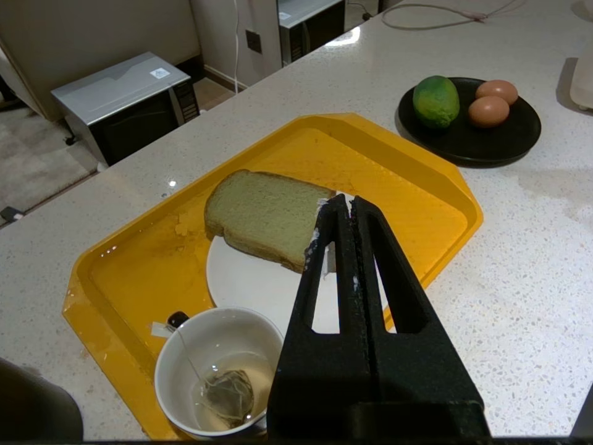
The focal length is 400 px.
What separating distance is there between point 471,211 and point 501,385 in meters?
0.205

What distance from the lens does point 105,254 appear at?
46.2cm

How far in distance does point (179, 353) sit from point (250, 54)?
1.912 metres

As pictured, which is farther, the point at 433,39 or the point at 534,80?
the point at 433,39

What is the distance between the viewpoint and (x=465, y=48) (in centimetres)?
73.8

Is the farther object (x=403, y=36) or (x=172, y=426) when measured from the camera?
(x=403, y=36)

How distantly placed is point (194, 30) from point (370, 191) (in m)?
2.007

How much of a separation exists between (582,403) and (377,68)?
58.3 cm

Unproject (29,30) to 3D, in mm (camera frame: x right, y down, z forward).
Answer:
(-1054, -760, 1601)

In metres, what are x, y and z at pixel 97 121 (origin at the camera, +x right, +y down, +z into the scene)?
(-0.811, -0.413, 1.648)

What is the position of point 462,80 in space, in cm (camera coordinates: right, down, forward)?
(27.1, -23.2, 63.5)

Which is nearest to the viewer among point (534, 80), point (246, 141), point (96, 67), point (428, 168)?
point (428, 168)

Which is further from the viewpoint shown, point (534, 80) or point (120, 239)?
point (534, 80)

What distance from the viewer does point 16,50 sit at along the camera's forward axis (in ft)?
5.286

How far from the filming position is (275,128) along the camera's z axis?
60.9cm

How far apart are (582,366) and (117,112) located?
5.822 feet

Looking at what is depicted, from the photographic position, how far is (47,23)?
1.632 m

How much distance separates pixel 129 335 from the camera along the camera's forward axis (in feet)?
1.279

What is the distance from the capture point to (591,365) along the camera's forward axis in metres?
0.357

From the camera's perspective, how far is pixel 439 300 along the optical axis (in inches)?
16.13

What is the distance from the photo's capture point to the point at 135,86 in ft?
5.882

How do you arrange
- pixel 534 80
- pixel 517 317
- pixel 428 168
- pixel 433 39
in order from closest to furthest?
pixel 517 317
pixel 428 168
pixel 534 80
pixel 433 39

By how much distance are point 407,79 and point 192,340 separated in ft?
1.879
